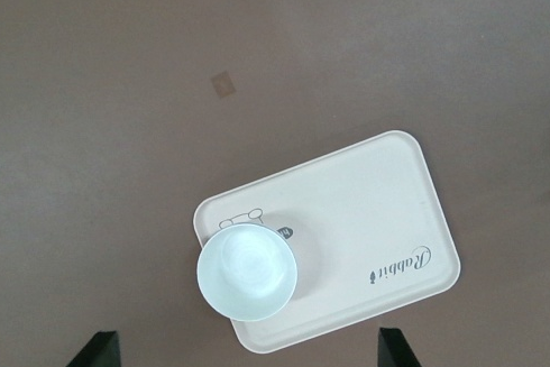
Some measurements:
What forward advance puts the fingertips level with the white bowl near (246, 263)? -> Around 38.2 centimetres forward.
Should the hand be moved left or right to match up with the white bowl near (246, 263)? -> Left!
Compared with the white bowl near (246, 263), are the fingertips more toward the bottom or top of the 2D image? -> The fingertips are nearer the bottom of the 2D image than the white bowl near (246, 263).
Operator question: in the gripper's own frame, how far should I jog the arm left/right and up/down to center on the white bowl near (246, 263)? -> You'd move 3.1 centimetres left and 8.6 centimetres down.
